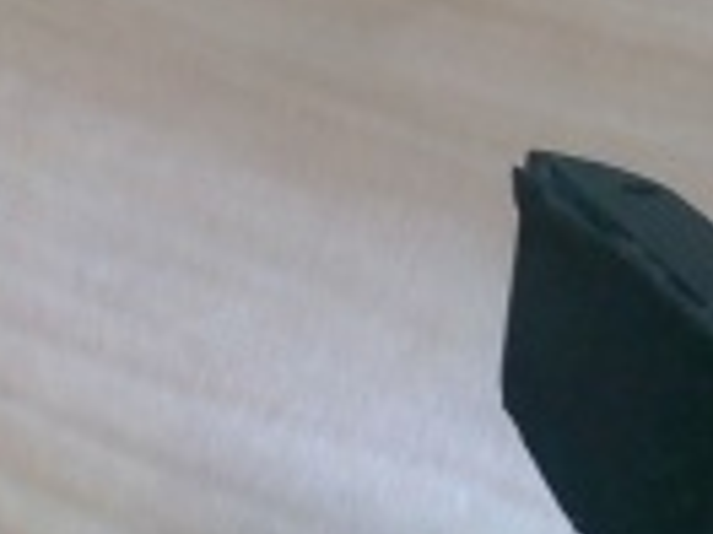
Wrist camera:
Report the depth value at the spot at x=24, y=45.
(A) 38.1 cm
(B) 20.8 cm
(B)
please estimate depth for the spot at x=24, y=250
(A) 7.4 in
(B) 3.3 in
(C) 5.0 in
(A)
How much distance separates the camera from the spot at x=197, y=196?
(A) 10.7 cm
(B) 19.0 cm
(B)
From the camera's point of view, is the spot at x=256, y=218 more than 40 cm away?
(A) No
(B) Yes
(A)
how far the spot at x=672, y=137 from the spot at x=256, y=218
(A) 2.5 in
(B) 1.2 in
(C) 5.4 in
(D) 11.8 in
(A)
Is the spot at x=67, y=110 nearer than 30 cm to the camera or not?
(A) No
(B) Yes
(B)
